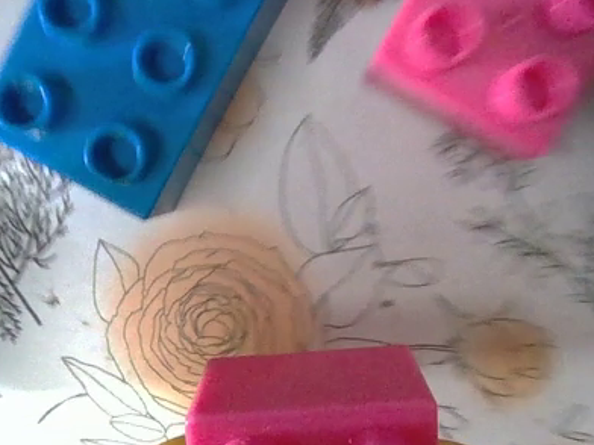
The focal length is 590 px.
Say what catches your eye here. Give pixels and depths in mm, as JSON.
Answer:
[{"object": "pink lego", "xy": [314, 435], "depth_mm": 72}]

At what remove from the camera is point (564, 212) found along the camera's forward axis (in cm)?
11.3

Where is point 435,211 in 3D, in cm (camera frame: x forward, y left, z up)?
(11.3, -2.7, 0.2)

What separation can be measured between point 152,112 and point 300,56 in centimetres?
3.3

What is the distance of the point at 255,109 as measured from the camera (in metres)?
0.113

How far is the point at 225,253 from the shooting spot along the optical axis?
11.5cm

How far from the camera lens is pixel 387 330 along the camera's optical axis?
0.116m

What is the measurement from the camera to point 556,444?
117 millimetres

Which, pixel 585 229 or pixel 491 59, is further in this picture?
pixel 585 229

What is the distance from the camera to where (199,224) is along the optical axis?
0.115m

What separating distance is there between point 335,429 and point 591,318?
0.069 m

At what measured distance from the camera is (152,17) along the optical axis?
92 millimetres

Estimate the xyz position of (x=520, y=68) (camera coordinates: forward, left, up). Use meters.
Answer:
(0.087, -0.033, 0.023)

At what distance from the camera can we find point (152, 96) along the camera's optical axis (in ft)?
0.305

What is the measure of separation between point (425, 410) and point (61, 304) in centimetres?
7.7

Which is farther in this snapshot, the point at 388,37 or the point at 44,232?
the point at 44,232

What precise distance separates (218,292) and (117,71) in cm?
4.5
